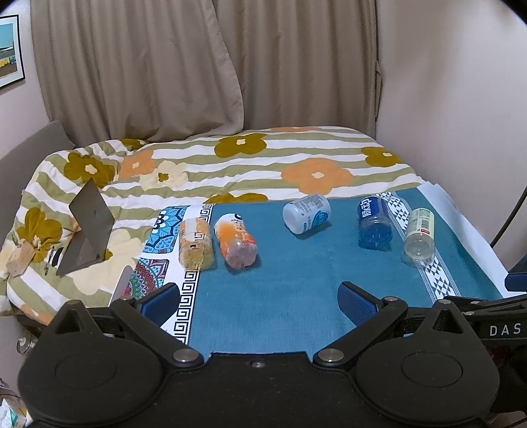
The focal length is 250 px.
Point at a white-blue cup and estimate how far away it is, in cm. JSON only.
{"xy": [307, 213], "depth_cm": 43.7}
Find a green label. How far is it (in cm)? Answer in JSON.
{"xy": [421, 220], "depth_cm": 38.4}
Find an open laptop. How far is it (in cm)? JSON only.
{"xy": [86, 227], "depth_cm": 64.0}
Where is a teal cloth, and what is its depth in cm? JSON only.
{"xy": [280, 280], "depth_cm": 39.6}
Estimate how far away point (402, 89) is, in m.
1.031
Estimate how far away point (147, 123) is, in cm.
145.0
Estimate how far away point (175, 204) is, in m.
0.919
